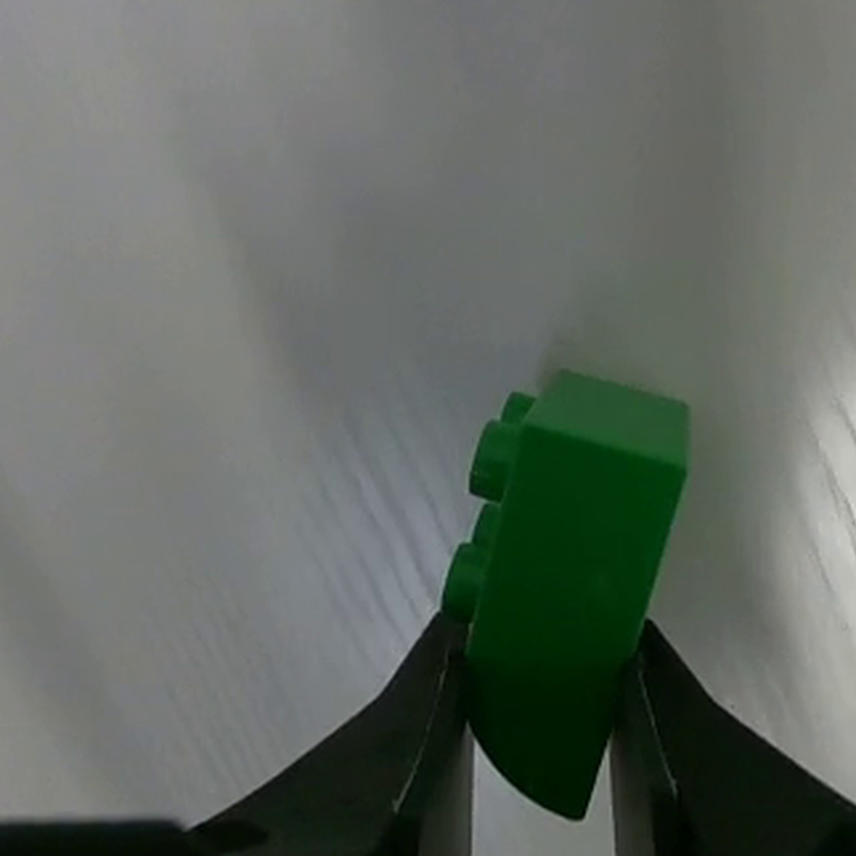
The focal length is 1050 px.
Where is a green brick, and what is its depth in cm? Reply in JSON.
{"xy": [584, 526], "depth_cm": 11.7}
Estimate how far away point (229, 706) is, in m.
0.172
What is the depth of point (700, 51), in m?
0.132
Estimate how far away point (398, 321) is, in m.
0.148
